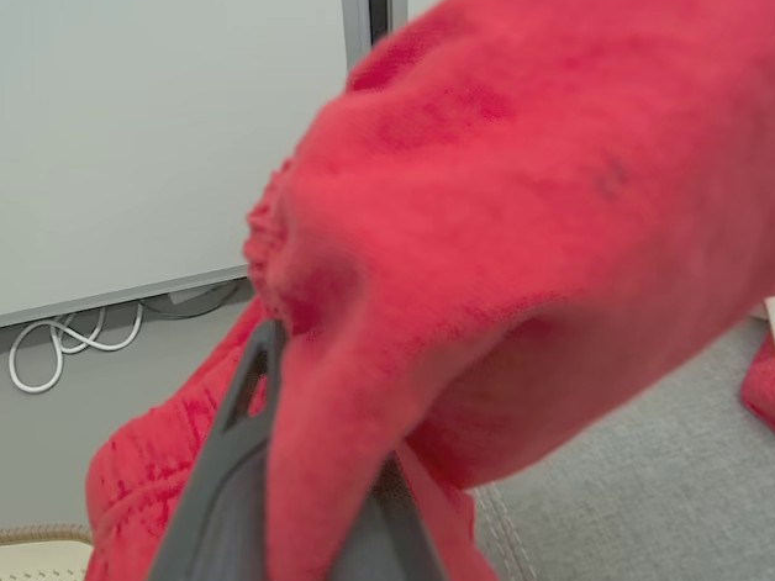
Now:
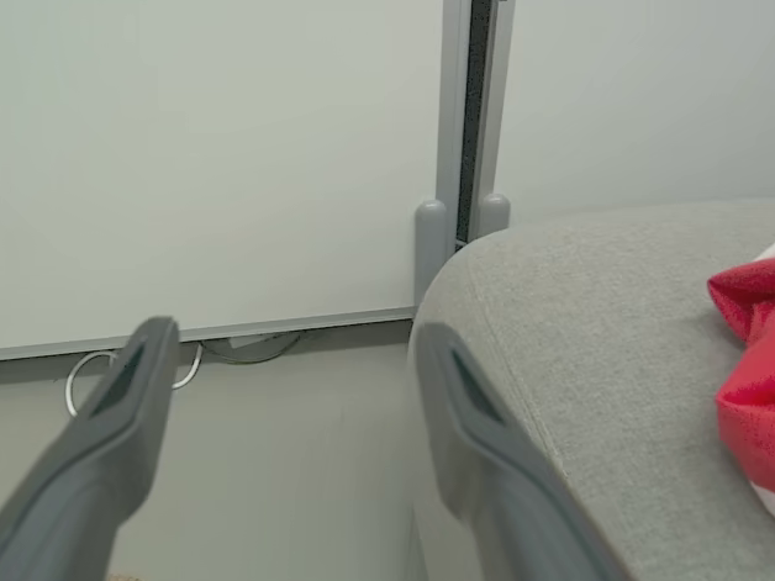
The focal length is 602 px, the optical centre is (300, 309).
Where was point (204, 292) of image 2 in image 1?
[134, 250]
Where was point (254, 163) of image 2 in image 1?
[166, 113]
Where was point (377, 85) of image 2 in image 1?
[279, 22]
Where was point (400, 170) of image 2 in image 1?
[314, 108]
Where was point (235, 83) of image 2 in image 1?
[134, 31]
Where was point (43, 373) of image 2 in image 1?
out of view
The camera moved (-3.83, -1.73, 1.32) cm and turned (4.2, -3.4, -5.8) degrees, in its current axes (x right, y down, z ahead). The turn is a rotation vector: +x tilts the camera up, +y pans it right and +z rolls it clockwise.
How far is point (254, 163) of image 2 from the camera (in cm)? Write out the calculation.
Same point in image 1: (166, 113)
Lens distortion: small
Without the rotation = (166, 113) rotated by (-4.2, 3.4, 5.8) degrees = (223, 152)
Disparity in x = 223 − 254 = -31 px
Pixels from centre = 223 − 300 = -77 px
Depth = (focal length × move right − pixels from centre × move ahead) / disparity = (602 × (-3.83) − (-77) × 1.32) / (-31) = (-2305.66 − (-101.64)) / (-31) = -2204.02 / (-31) = 71.1 cm
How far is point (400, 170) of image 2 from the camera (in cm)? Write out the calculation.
Same point in image 1: (314, 108)
Lens distortion: small
Without the rotation = (314, 108) rotated by (-4.2, 3.4, 5.8) degrees = (367, 159)
Disparity in x = 367 − 400 = -33 px
Pixels from centre = 367 − 300 = 67 px
Depth = (focal length × move right − pixels from centre × move ahead) / disparity = (602 × (-3.83) − 67 × 1.32) / (-33) = (-2305.66 − 88.44) / (-33) = -2394.1 / (-33) = 72.5 cm
